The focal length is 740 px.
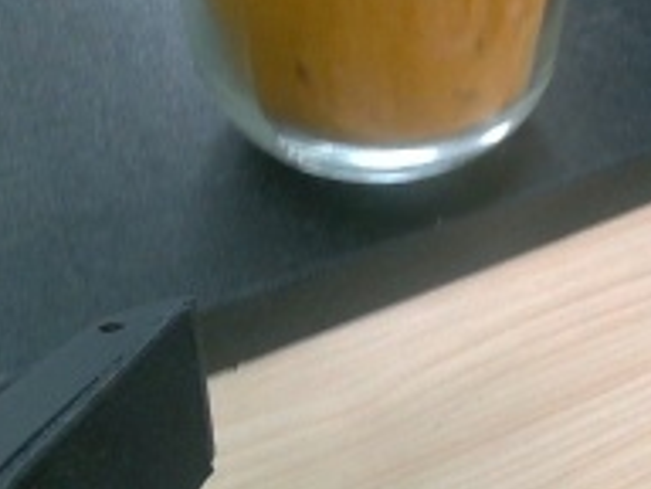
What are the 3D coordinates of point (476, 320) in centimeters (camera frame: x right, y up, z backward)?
(7.4, -3.7, -35.1)

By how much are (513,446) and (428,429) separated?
0.122ft

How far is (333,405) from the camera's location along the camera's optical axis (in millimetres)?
326

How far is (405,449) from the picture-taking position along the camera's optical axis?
1.003ft

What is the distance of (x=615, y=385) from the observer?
318 millimetres

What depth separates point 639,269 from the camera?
0.366 m

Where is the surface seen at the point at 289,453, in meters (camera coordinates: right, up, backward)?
(-0.014, -0.087, -0.311)

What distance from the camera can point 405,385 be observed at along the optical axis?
1.078 ft

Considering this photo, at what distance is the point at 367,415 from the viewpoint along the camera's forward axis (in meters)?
0.320

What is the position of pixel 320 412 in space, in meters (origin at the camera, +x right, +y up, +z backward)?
(-0.001, -0.073, -0.323)

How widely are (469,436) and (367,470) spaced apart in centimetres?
4.6

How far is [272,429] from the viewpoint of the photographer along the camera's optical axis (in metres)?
0.319

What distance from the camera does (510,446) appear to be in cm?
30.2

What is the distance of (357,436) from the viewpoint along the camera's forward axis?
313mm
